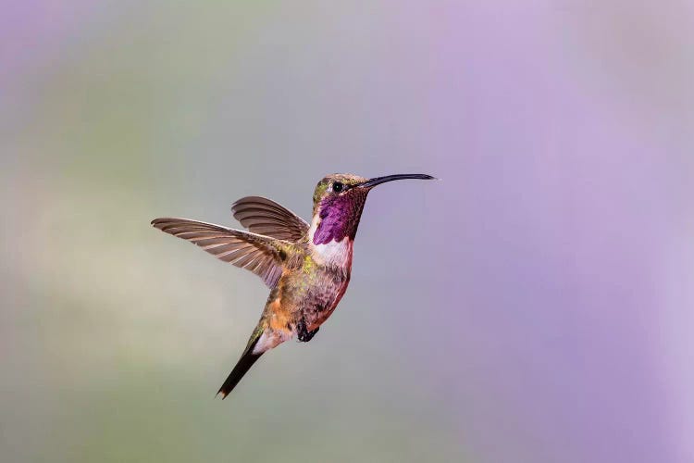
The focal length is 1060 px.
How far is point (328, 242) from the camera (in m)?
0.28
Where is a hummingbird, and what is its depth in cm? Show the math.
Position in the image: (288, 257)
Endpoints: (218, 394), (399, 174)
Size in pixels = √((399 − 218)² + (394 − 174)²) = 285 px
True size ≈ 7.8 cm
Depth = focal length × true size / size in pixels = 1060 × 7.8 / 285 = 29.0 cm
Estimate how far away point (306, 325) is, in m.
0.30
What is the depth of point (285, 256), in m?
0.29
